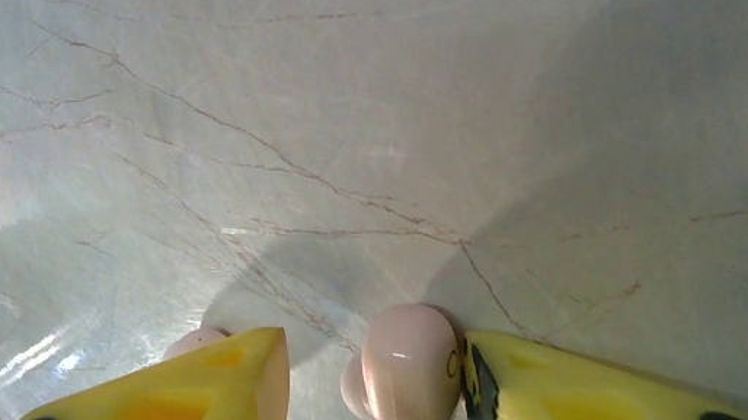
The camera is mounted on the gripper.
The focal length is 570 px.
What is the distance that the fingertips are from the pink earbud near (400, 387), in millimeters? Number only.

8

